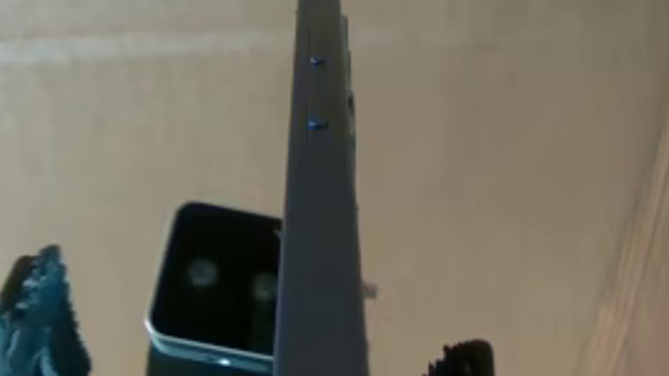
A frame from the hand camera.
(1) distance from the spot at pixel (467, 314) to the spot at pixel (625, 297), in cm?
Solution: They're about 11.7 centimetres apart.
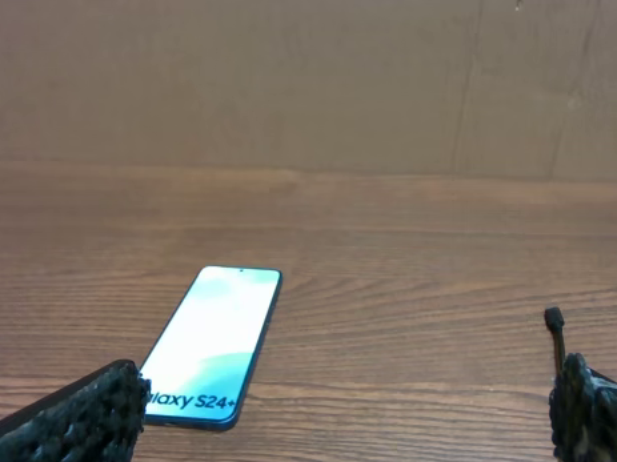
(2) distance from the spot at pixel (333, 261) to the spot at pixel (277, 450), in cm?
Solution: They're about 19.9 centimetres apart.
